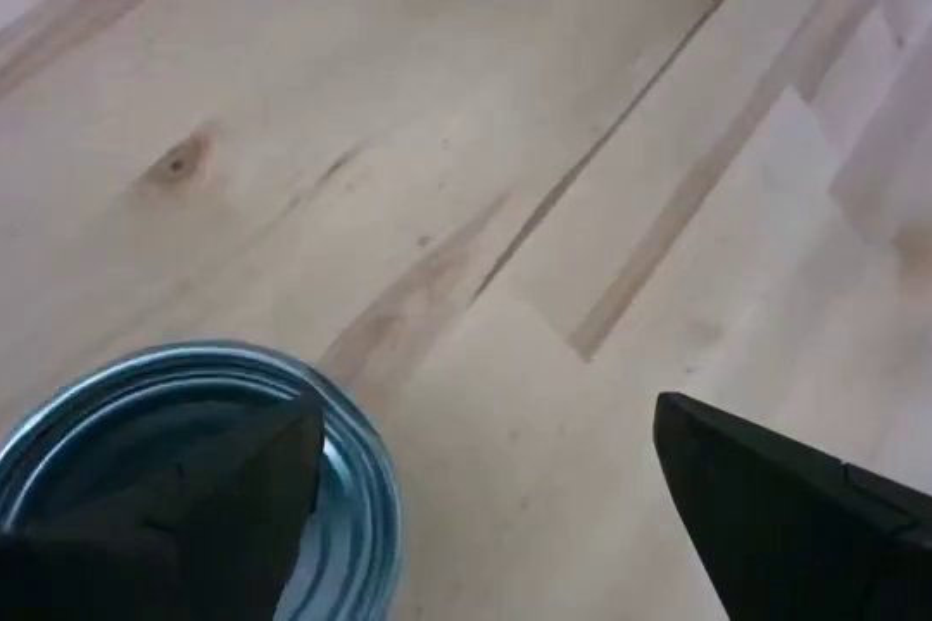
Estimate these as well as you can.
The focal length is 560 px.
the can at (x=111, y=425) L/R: Left.
